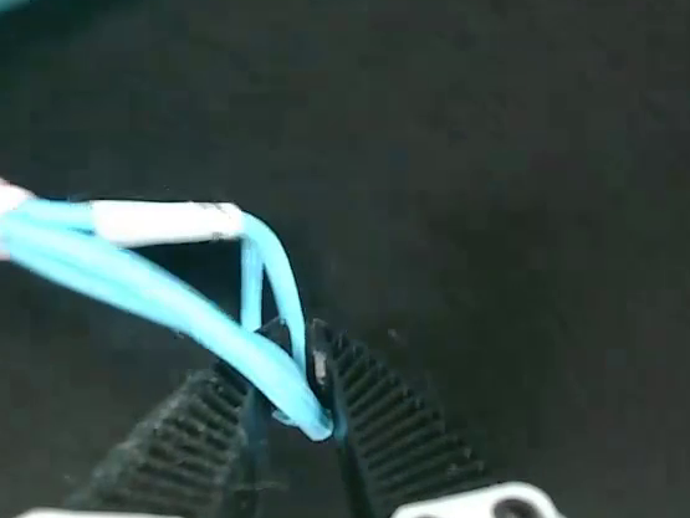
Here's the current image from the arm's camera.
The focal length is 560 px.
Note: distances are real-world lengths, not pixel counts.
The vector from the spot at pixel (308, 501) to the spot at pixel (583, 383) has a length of 103 mm.
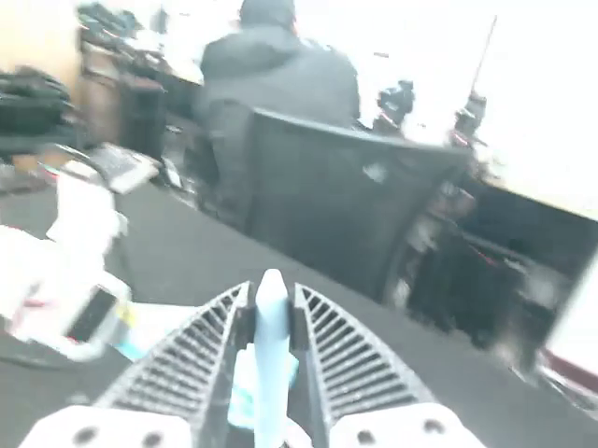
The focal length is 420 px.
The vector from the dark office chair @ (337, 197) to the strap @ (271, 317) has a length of 697 mm.
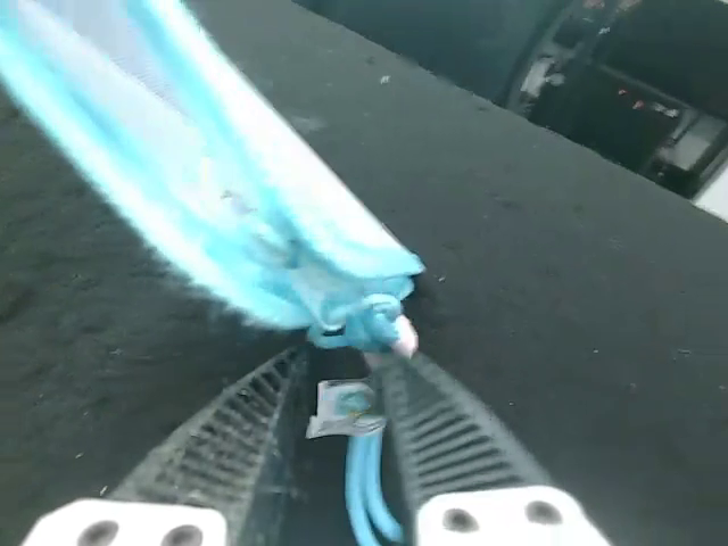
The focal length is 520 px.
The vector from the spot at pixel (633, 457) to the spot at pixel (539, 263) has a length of 116 mm.
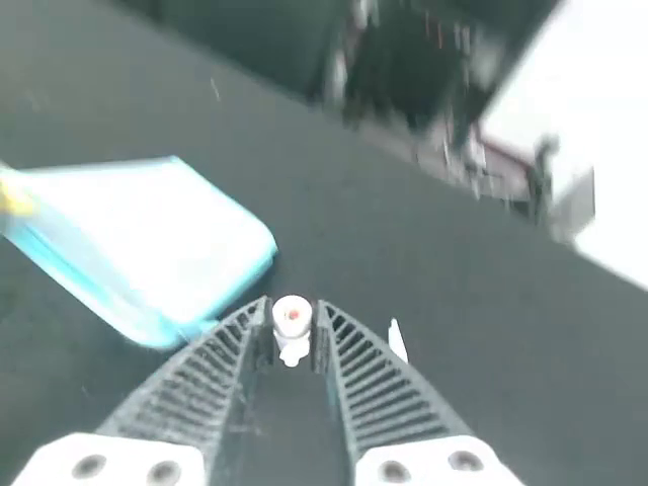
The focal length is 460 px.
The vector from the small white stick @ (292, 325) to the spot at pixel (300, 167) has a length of 408 mm.
